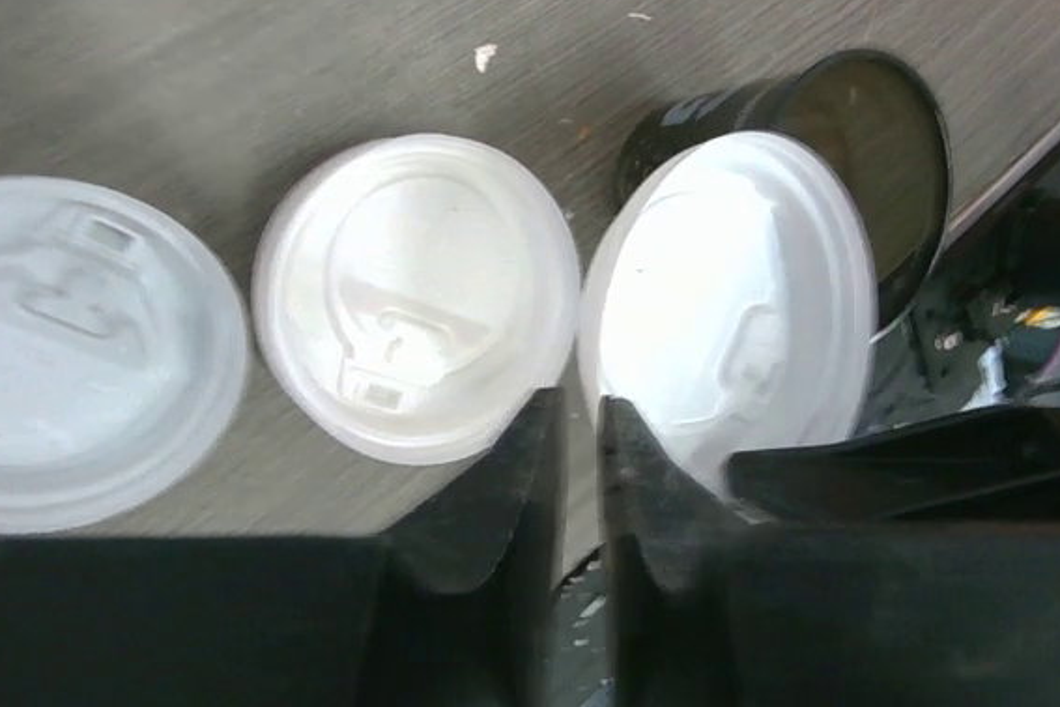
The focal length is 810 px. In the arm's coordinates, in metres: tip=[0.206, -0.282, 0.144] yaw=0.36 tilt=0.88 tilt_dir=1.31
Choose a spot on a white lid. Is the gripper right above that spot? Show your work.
White lid: at (417, 264)
Where the gripper would land: (391, 319)
Error right in the image ≈ 0.008 m
Error up in the image ≈ 0.014 m
Image right, in the arm's axes = (cos(yaw), sin(yaw)) = (cos(0.36), sin(0.36)) = (0.936, 0.352)
Image up, in the arm's axes = (-sin(yaw), cos(yaw)) = (-0.352, 0.936)
Move = error right × image right + error up × image up = 0.008 × (0.936, 0.352) + 0.014 × (-0.352, 0.936) = (0.003, 0.016) m
Target = tip + move = (0.206, -0.282) + (0.003, 0.016) = (0.209, -0.266) m
Length of the move = √(0.003² + 0.016²) = 0.016 m
Lined up (within 0.02 m)? 0.016 < 0.02, so yes
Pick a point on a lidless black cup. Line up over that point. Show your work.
Lidless black cup: at (851, 107)
Where the gripper would land: (391, 319)
Error right in the image ≈ 0.132 m
Error up in the image ≈ 0.058 m
Image right, in the arm's axes = (cos(yaw), sin(yaw)) = (cos(0.36), sin(0.36)) = (0.936, 0.352)
Image up, in the arm's axes = (-sin(yaw), cos(yaw)) = (-0.352, 0.936)
Move = error right × image right + error up × image up = 0.132 × (0.936, 0.352) + 0.058 × (-0.352, 0.936) = (0.103, 0.101) m
Target = tip + move = (0.206, -0.282) + (0.103, 0.101) = (0.309, -0.181) m
Length of the move = √(0.103² + 0.101²) = 0.144 m
Lined up to begin with (within 0.02 m)? 0.144 ≥ 0.02, so no
